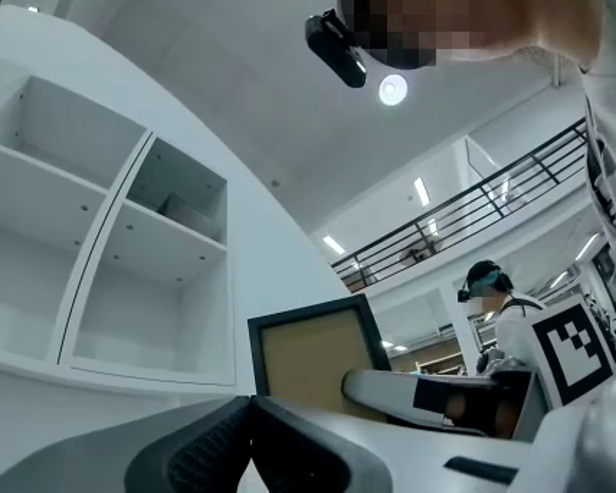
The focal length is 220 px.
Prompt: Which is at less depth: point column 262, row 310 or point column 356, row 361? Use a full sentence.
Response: For point column 262, row 310 versus point column 356, row 361, closer to the camera is point column 356, row 361.

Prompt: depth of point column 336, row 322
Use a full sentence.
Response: From the lens, point column 336, row 322 is about 19.4 centimetres away.

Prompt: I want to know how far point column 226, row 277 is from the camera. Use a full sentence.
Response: From the lens, point column 226, row 277 is about 45.3 centimetres away.

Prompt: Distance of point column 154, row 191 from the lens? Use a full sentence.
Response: Looking through the camera, point column 154, row 191 is about 60.9 centimetres away.

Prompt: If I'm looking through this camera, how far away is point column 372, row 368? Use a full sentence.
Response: In camera coordinates, point column 372, row 368 has a depth of 16.6 centimetres.

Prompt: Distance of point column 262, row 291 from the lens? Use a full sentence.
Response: The distance between the lens and point column 262, row 291 is 95.3 centimetres.

